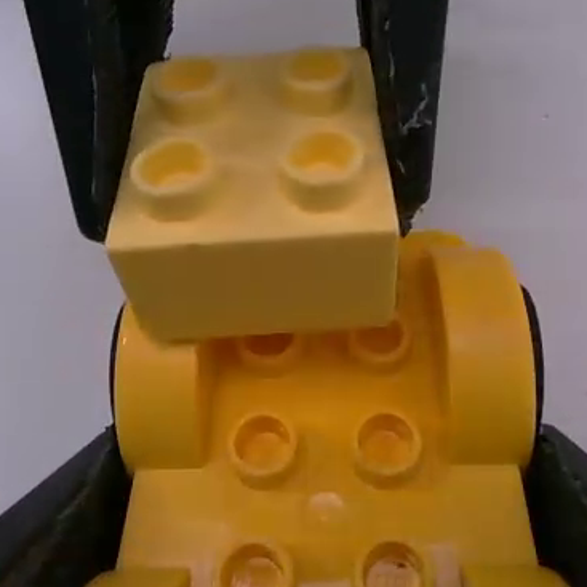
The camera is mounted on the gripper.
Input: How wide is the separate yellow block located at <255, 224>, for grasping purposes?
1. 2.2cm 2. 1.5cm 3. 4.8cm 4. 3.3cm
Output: 4. 3.3cm
